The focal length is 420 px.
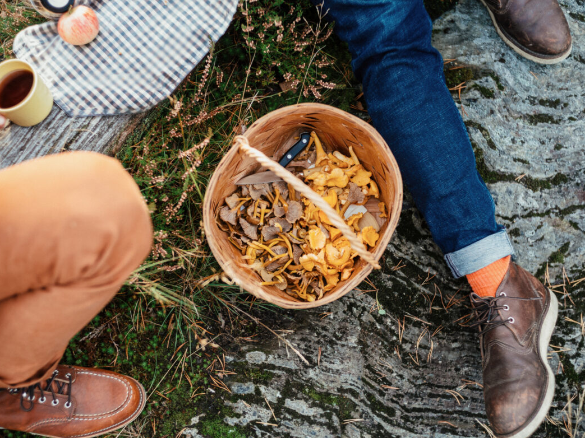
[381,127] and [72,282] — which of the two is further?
[381,127]

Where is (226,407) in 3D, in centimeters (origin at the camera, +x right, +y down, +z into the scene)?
(-37, 105, 232)

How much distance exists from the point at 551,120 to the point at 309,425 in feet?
7.60

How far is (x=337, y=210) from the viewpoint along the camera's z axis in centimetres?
242

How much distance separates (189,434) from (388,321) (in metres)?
1.28

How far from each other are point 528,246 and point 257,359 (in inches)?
68.3

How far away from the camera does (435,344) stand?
8.17 feet

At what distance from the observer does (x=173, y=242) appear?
2.37m

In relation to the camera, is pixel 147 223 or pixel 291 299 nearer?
pixel 147 223

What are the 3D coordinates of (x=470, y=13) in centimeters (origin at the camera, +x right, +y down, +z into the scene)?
(112, -130, 273)

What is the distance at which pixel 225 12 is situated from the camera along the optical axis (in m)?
2.34

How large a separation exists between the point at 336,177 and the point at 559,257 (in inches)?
56.9

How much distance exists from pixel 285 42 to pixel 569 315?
2305 mm

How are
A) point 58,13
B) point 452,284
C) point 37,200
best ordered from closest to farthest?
point 37,200 → point 58,13 → point 452,284

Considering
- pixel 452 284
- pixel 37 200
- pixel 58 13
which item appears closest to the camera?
pixel 37 200

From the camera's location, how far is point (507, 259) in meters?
2.32

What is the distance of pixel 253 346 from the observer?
242cm

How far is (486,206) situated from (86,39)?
227 centimetres

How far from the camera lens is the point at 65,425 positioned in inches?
84.9

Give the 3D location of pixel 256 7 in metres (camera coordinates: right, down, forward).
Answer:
(-0.21, -1.20, 2.39)

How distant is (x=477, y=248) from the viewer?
7.43ft

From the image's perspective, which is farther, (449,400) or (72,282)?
(449,400)

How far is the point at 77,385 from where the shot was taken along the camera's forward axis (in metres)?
2.20
